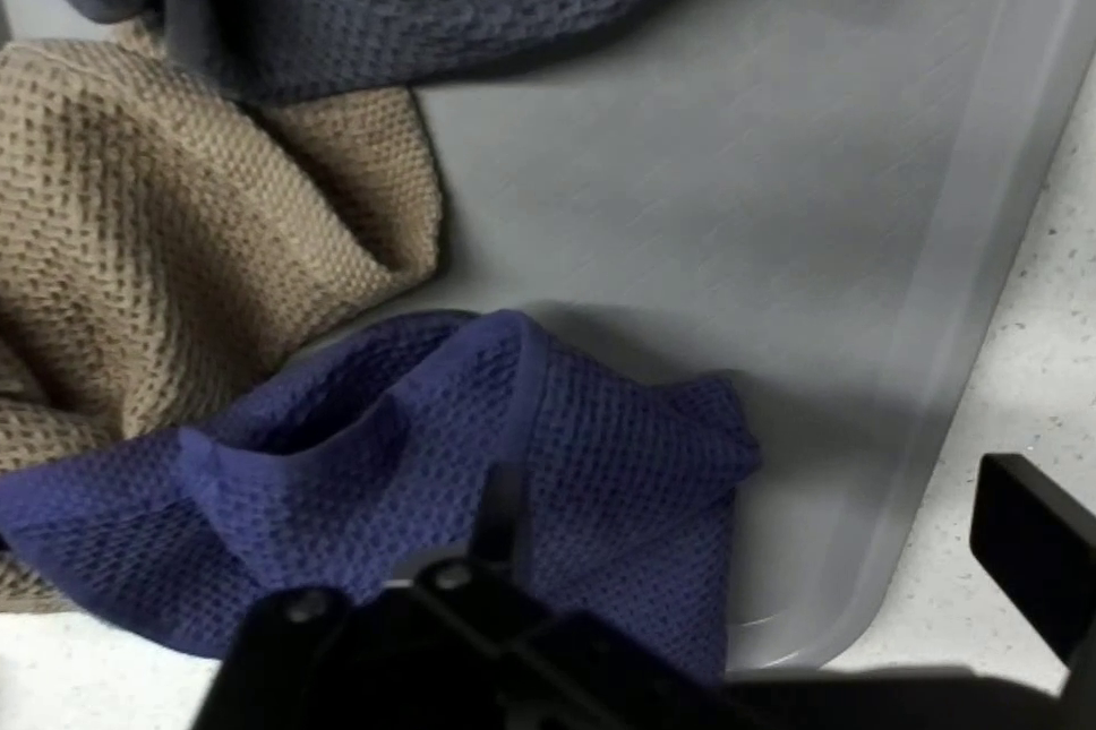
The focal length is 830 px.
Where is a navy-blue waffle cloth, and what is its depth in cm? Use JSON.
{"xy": [285, 496], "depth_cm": 22.2}
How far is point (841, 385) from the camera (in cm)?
27.4
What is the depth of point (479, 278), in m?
0.261
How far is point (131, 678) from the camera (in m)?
0.382
